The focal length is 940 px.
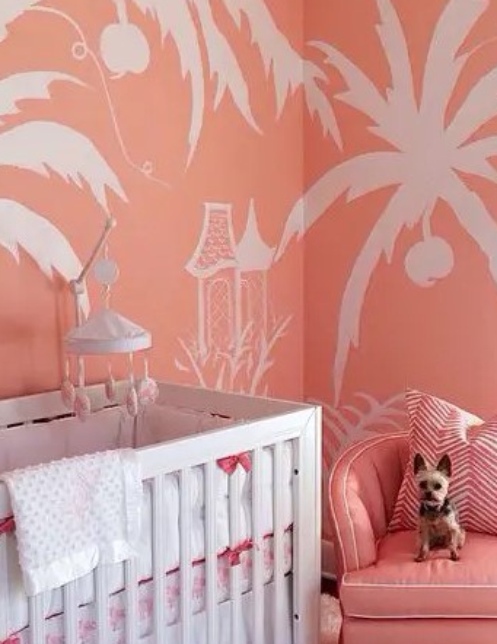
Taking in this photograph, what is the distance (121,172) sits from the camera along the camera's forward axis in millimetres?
2826

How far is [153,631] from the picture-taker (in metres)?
2.04

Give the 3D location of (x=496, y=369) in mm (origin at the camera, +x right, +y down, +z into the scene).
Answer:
(797, 152, 3004)

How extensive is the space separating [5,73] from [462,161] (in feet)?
4.70

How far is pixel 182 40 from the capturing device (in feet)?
9.69

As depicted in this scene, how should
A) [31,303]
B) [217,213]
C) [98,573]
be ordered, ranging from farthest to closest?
[217,213] > [31,303] > [98,573]

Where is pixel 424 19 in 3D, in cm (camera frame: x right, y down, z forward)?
(58, -99, 307)

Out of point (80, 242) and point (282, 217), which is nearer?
point (80, 242)

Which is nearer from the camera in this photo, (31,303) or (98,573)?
(98,573)

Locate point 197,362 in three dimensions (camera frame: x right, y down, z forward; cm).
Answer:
(-17, 13, 309)

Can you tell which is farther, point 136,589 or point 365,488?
point 365,488

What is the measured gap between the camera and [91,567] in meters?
1.85

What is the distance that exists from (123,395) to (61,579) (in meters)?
1.01

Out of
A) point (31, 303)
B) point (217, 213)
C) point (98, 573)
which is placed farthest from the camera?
point (217, 213)

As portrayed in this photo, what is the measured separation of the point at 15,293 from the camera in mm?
2599

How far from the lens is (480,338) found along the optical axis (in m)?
3.03

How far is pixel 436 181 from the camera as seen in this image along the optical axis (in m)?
3.09

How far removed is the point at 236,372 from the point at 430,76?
1.18 meters

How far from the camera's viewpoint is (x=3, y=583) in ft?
5.75

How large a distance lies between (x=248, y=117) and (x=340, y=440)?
47.4 inches

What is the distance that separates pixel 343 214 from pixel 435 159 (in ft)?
1.36

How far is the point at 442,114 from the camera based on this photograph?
3.05 metres

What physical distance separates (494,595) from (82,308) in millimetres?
1348
